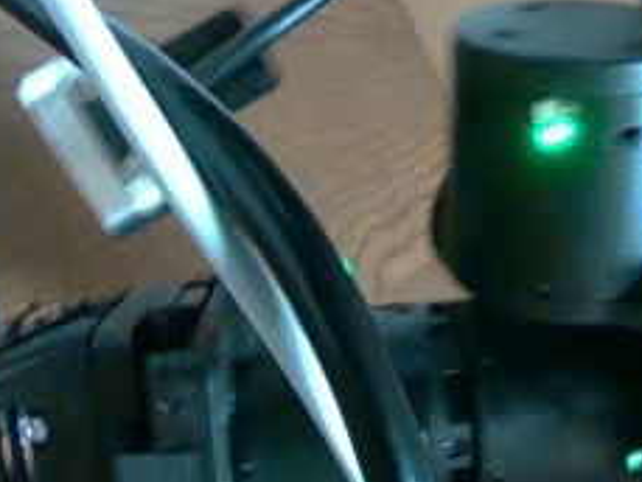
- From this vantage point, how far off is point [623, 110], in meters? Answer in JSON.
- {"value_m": 0.157}
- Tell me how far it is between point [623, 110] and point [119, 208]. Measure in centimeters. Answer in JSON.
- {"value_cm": 11.1}
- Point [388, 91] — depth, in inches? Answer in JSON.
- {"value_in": 31.7}
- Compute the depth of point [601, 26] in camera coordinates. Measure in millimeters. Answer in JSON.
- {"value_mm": 178}
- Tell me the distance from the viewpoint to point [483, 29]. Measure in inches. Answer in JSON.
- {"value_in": 7.1}
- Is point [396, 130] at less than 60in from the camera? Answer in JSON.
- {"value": true}
